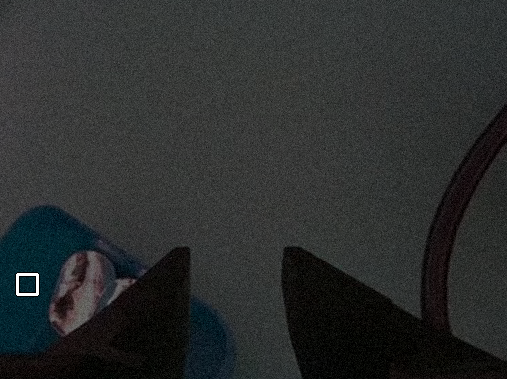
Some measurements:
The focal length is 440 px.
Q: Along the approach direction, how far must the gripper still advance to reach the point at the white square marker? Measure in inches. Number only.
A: 4.7
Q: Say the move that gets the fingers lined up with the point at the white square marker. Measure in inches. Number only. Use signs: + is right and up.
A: [-4.2, -3.2]
